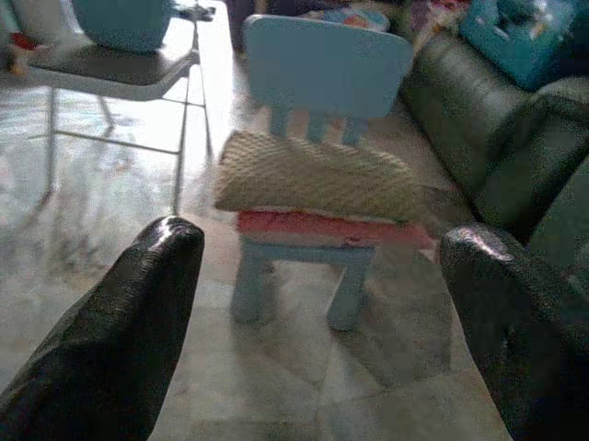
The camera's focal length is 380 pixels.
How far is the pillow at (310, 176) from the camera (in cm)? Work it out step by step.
Real size: about 41.1 cm
Edges: (218, 170), (417, 184)
Size in the image = sqrt((417 - 218)^2 + (184 - 170)^2) = 199 px
Depth = focal length * real size / size in the image = 380 * 41.1 / 199 = 78.5 cm
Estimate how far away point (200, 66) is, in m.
1.19
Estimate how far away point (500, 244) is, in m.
0.08
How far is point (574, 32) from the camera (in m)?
1.01
